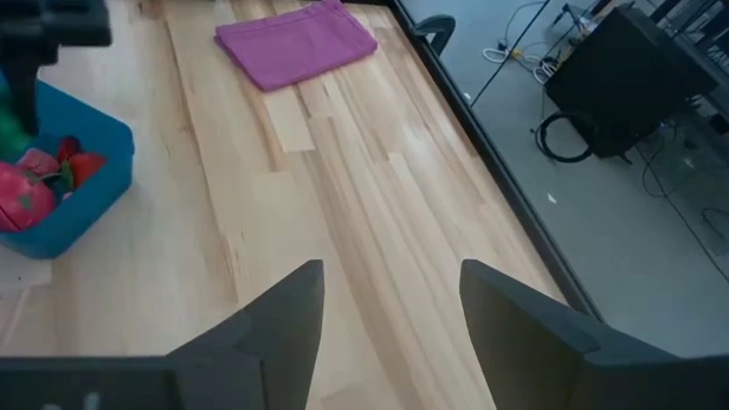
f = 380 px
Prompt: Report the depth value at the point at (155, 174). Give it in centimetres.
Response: 39.2 centimeters

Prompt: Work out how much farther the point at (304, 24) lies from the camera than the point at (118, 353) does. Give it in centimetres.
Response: 28.2 centimeters

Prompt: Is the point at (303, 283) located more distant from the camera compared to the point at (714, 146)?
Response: no

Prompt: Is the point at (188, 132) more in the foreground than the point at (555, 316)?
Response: no

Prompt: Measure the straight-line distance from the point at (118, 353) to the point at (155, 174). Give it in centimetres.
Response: 17.6 centimeters

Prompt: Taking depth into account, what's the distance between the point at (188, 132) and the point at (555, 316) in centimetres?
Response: 44.3 centimeters

